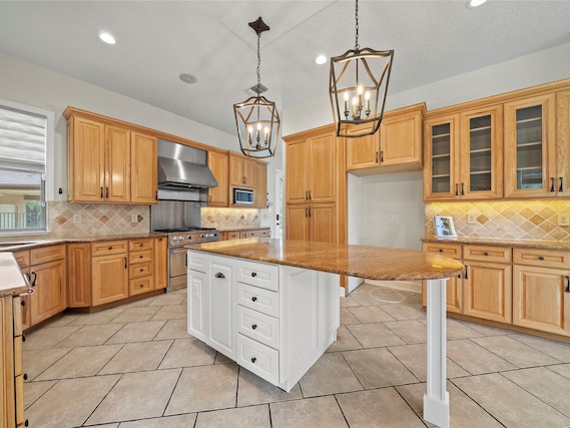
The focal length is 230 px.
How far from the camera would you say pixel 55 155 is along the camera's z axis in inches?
115

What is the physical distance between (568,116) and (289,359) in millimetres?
3360

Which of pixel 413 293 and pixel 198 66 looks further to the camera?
pixel 413 293

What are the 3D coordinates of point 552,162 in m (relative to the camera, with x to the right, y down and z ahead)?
(2.62, -0.50, 2.36)

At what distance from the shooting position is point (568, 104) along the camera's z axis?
7.54 feet

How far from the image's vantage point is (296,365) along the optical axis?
1588 mm

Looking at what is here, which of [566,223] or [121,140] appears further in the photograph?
[121,140]

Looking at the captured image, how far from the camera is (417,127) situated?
2843mm

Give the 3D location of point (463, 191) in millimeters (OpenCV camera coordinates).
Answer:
(2056, -256, 2752)

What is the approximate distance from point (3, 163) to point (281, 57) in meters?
3.46

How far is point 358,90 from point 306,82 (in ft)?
6.68

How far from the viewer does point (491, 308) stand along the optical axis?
2.43m

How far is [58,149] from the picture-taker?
9.67 feet

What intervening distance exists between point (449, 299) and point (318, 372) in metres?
1.83

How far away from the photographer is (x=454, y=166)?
2797mm

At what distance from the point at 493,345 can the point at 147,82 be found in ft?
16.2

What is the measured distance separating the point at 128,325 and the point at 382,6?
394 cm

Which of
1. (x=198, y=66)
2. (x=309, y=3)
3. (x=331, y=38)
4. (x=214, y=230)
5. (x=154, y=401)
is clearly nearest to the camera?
(x=154, y=401)

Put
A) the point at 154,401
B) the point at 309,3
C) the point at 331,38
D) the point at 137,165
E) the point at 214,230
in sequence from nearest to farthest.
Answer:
the point at 154,401 < the point at 309,3 < the point at 331,38 < the point at 137,165 < the point at 214,230

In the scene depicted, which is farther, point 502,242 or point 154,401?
point 502,242

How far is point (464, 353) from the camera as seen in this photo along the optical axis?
2021mm

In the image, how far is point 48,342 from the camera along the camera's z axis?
2.11 m

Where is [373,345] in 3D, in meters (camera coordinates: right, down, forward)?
(0.79, 1.18, 2.13)
